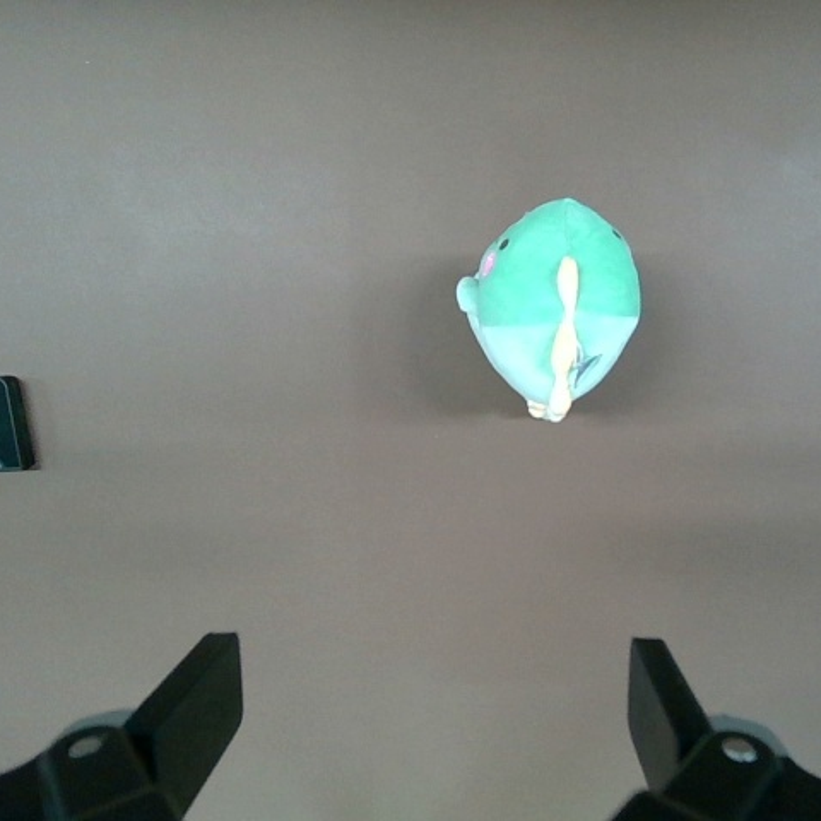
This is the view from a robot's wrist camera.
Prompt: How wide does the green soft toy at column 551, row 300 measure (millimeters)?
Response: Probably around 114 millimetres.

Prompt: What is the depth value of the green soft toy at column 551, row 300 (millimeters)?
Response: About 384 millimetres from the camera.

